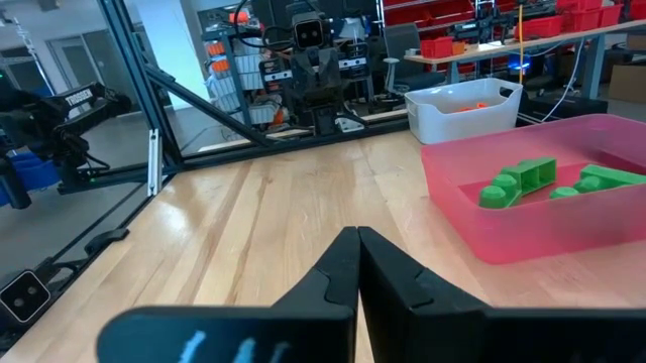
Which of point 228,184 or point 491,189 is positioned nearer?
point 491,189

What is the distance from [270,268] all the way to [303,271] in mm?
41

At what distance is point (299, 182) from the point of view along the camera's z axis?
22.07 inches

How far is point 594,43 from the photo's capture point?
239.9 centimetres

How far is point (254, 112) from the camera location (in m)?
2.706

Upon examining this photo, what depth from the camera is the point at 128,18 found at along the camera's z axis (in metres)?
0.616

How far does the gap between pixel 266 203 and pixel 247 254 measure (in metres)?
0.129

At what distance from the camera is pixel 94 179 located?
2.460ft

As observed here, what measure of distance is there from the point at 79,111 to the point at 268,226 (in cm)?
53.6

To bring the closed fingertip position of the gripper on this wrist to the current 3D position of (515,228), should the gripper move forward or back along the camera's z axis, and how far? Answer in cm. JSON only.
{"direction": "forward", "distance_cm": 17.0}

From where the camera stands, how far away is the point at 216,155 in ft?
2.408

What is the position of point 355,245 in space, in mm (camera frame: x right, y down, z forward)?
(9, 17, 89)

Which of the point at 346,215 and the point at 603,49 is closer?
the point at 346,215

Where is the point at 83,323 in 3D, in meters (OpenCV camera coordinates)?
(-0.248, 0.144, 0.335)

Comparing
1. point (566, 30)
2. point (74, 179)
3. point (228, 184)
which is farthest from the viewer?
point (566, 30)

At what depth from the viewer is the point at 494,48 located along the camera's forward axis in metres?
2.104

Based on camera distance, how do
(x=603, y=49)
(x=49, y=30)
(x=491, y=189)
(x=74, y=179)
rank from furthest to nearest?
(x=49, y=30)
(x=603, y=49)
(x=74, y=179)
(x=491, y=189)

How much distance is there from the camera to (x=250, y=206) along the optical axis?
0.509m

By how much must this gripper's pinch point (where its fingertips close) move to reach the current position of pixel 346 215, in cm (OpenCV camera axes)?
(2.0, 2.3, 32.6)

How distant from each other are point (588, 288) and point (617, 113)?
10.123 feet

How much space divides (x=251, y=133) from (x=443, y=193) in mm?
466

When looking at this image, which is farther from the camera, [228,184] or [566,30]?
[566,30]

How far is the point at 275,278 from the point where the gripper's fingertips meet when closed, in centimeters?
25.5

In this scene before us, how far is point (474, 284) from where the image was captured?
28.6cm

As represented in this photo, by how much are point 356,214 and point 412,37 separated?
3.238m

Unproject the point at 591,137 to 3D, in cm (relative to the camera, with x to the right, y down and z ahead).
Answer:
(34.9, -6.0, 42.2)

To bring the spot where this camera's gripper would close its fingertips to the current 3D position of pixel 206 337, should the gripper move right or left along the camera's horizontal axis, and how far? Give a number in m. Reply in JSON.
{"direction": "left", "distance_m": 0.023}
